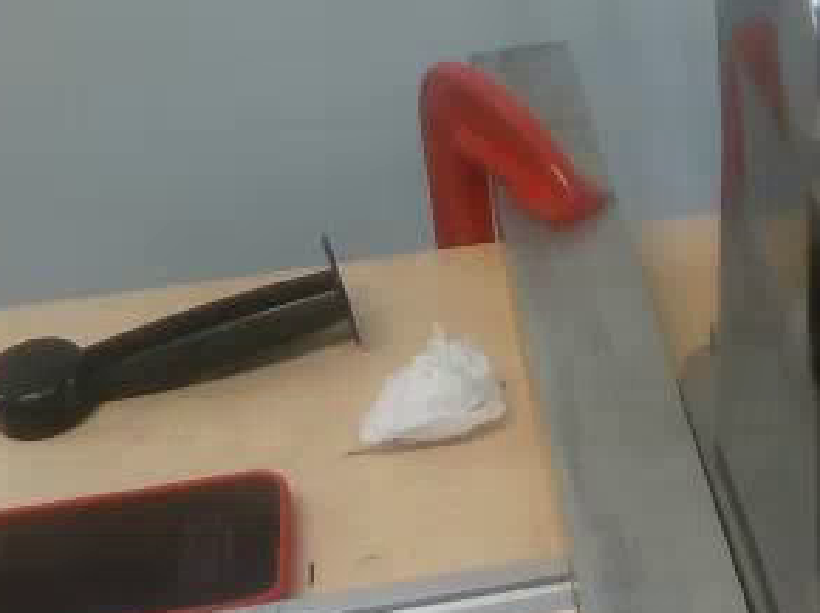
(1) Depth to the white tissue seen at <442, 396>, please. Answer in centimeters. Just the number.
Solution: 66.9
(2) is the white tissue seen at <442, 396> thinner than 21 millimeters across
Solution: No.
